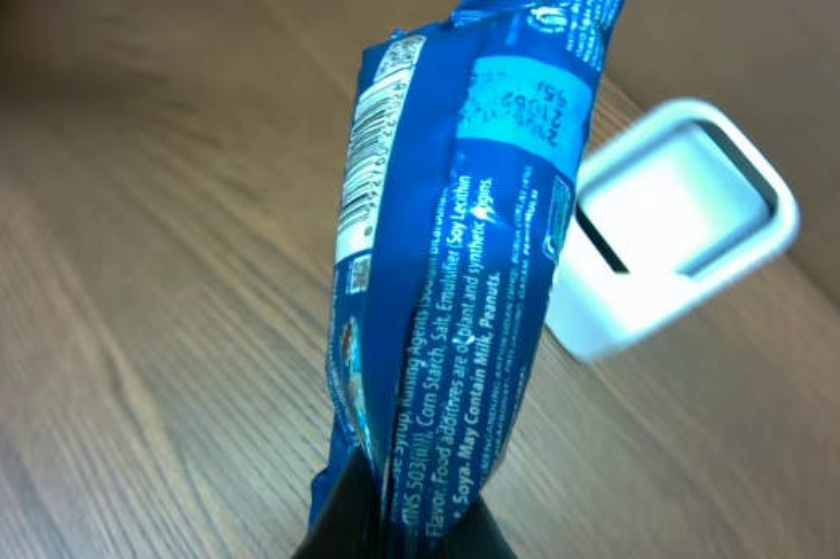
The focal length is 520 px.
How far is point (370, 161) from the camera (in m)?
0.087
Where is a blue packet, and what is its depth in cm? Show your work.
Pixel: (476, 95)
Opposite edges: (337, 245), (548, 294)
Apparent size = √((548 - 337)² + (294 - 245)²) = 217 px
Actual size ≈ 3.5 cm
Distance = focal length · actual size / apparent size = 520 · 3.5 / 217 = 8.4 cm
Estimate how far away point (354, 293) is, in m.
0.082
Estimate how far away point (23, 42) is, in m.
0.362
